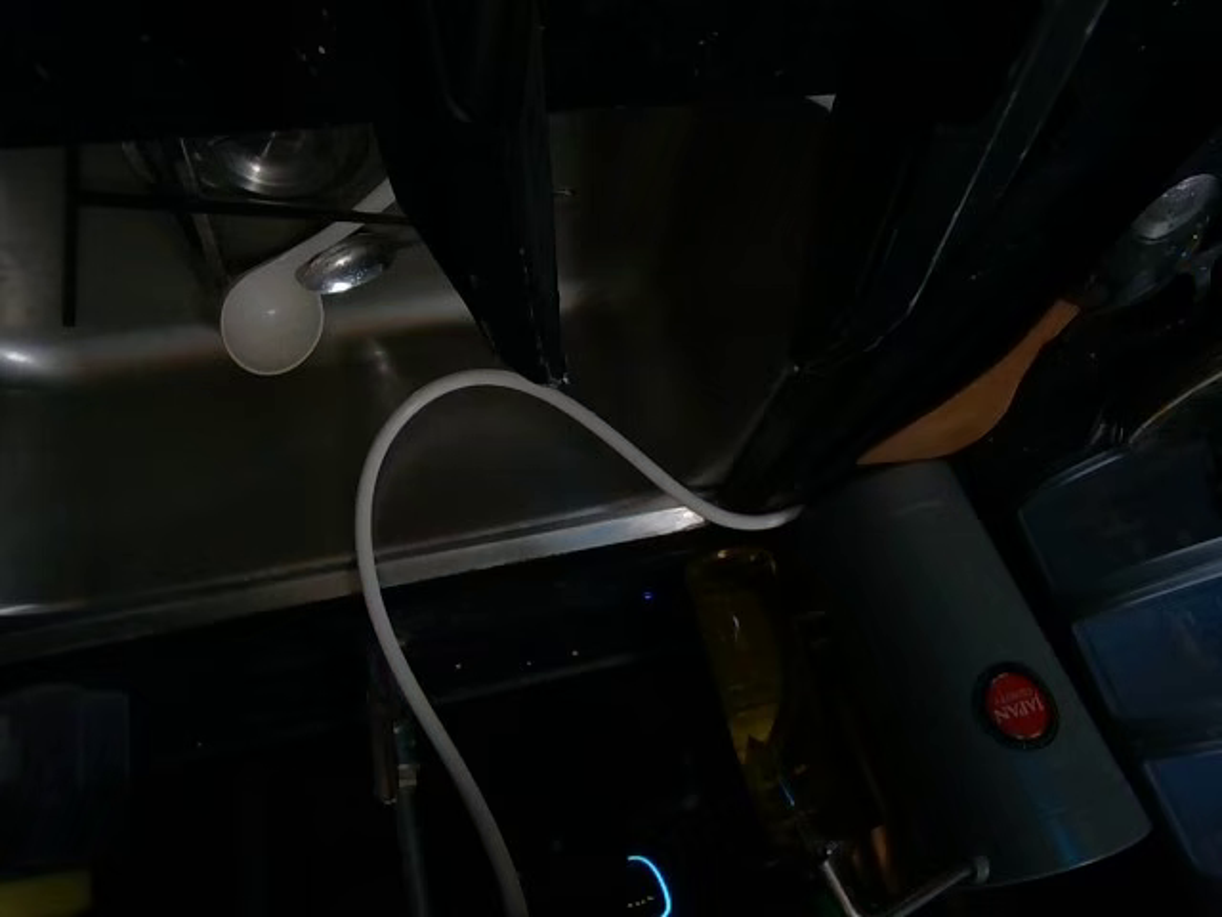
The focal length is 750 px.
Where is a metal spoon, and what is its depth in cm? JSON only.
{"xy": [358, 258], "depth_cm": 50.9}
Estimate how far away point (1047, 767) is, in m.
0.415
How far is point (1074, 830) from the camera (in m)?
0.406
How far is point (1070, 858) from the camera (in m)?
0.401
